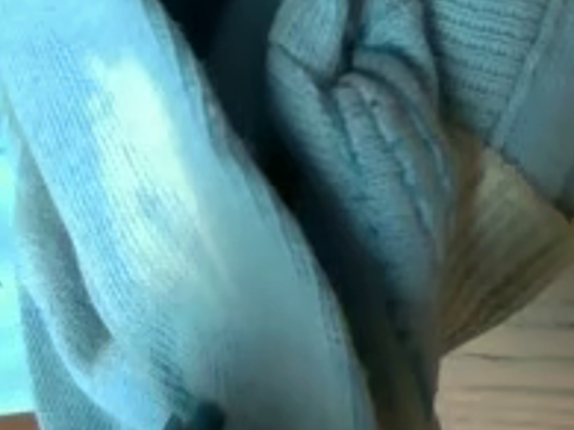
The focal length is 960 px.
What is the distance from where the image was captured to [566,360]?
8.73 inches

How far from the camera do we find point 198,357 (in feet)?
0.290

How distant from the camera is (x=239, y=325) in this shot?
85mm

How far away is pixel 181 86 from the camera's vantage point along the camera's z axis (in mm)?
86

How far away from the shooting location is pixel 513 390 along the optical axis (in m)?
0.232
